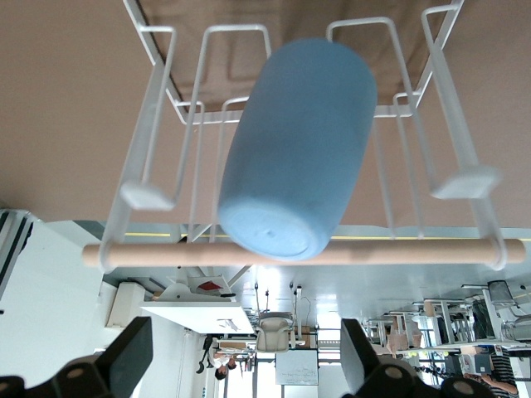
To face the light wooden rod at pixel (398, 252) head-on, the hand should translate eighty-four millimetres right and thirty-three millimetres up.
The gripper's remaining advance to be level with the light wooden rod at pixel (398, 252) is nineteen millimetres.
The arm's lateral step to align the jaws with the cup at pixel (294, 152) is twenty-one millimetres right.
